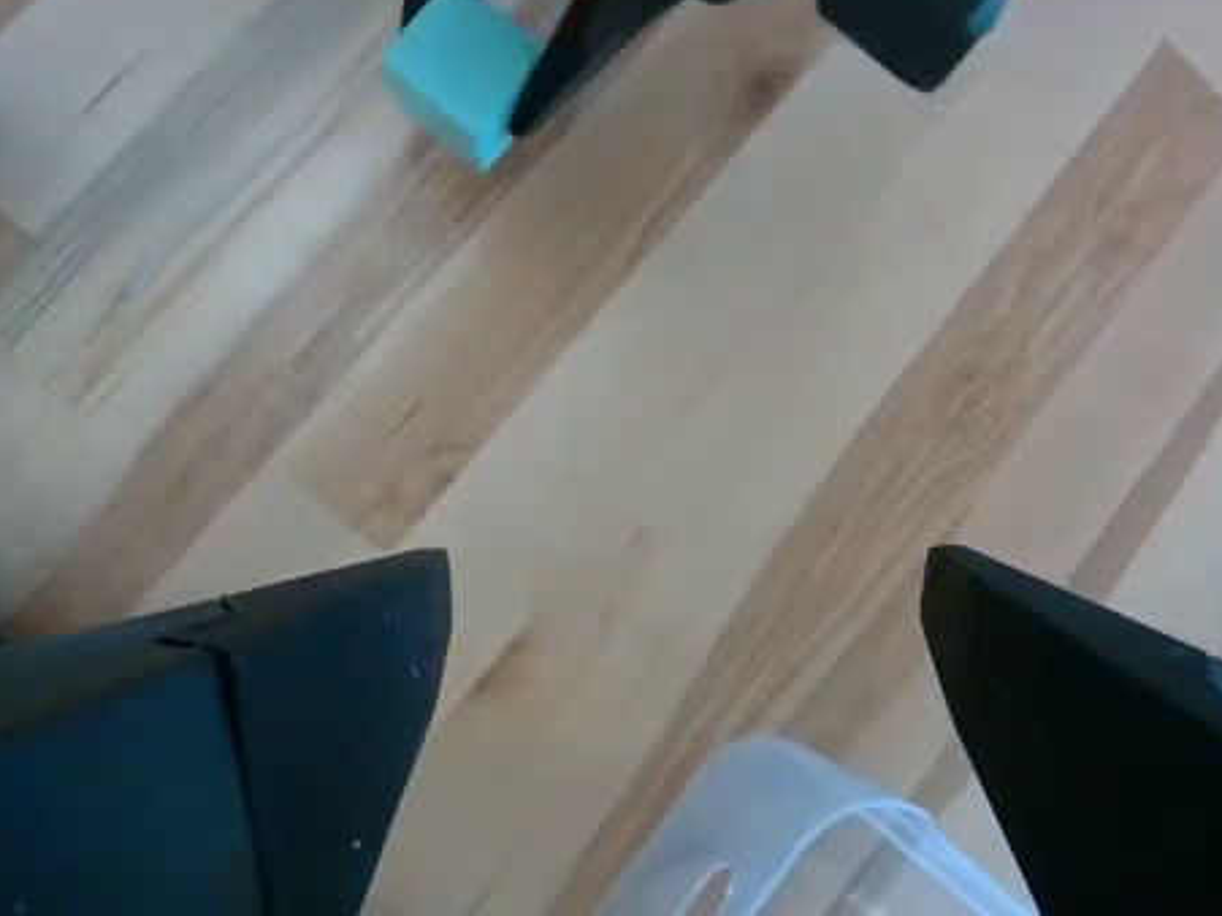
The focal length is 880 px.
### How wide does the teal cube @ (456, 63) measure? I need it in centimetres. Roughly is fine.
~3cm.

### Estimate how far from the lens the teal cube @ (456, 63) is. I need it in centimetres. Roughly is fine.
~22cm.

